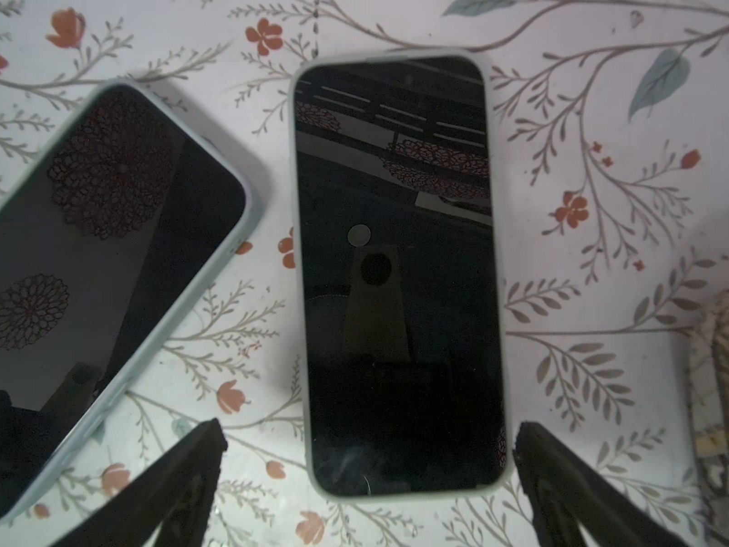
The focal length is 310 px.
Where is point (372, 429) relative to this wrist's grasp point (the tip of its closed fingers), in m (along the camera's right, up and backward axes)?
(0.000, -0.005, -0.019)

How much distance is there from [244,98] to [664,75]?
0.174 meters

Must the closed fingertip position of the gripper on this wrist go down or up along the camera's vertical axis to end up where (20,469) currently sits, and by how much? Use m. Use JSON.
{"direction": "down", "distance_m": 0.018}

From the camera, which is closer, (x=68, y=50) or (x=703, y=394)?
(x=703, y=394)

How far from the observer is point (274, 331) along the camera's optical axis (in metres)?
0.124

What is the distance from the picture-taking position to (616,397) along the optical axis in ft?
0.393

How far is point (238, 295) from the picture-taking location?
4.90 inches

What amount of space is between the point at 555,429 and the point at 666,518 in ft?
0.172

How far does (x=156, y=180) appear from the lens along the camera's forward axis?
0.386 feet

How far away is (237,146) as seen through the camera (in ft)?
0.410

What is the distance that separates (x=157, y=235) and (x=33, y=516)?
0.378 ft

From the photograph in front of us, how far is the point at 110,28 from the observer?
127mm

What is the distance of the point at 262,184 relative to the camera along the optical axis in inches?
4.92

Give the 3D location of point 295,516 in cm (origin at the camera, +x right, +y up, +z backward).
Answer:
(-2.7, -8.9, -12.2)

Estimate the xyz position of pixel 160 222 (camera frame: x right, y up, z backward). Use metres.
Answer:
(-0.077, 0.018, -0.117)

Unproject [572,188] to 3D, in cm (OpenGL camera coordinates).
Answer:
(8.5, 3.2, -12.2)

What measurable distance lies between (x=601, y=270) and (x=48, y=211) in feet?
0.708

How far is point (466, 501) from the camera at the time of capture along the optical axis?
121mm

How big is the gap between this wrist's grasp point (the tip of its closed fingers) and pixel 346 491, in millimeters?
34

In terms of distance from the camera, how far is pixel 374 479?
0.115 meters

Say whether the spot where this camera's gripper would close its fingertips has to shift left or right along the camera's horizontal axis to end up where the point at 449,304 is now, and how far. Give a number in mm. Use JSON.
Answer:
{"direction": "right", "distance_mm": 30}

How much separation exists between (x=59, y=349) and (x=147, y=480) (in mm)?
82

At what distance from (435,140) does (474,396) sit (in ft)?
0.303
